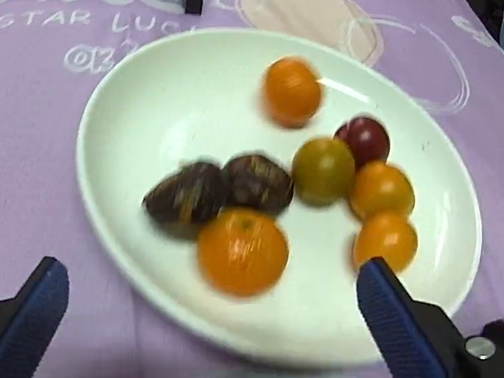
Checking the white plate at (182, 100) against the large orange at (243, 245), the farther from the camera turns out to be the white plate.
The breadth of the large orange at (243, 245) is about 1.6 inches.
